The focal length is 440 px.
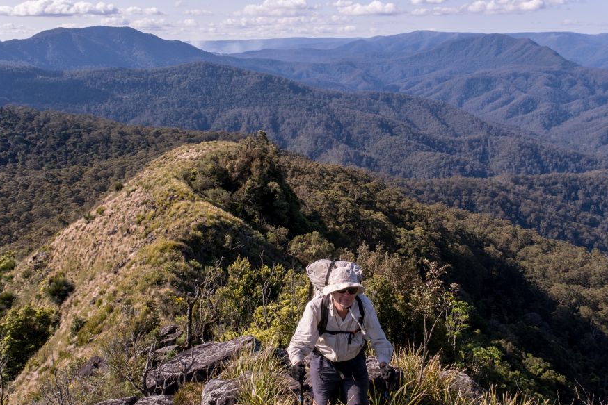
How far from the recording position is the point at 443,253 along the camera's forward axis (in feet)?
150

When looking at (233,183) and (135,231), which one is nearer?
(135,231)

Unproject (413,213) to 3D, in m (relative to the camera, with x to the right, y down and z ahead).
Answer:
(14.87, 1.54, 58.74)

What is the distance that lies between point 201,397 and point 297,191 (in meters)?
41.5

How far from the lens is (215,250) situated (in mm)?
19478

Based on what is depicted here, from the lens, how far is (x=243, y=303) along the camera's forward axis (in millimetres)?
10837

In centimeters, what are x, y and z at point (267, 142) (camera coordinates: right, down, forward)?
(-293, -491, 3645)

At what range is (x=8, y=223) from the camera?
6268 centimetres

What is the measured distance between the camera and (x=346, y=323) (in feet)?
15.1

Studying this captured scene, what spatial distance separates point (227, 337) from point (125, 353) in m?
1.79

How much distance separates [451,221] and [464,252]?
20.5 meters

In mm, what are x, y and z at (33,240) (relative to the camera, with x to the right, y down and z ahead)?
(-25559, 3619, 43355)

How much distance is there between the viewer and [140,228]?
2302 centimetres

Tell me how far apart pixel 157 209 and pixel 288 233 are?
8.32 m

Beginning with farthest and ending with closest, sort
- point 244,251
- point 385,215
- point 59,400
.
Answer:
point 385,215, point 244,251, point 59,400

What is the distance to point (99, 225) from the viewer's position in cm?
2693

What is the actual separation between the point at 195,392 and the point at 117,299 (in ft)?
38.0

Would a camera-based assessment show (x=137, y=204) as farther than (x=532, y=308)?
No

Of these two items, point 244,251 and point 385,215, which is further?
point 385,215

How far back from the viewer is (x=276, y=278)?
491 inches

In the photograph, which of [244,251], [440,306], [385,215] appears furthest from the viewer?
[385,215]

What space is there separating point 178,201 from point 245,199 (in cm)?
579

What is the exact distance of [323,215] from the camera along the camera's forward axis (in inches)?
1508
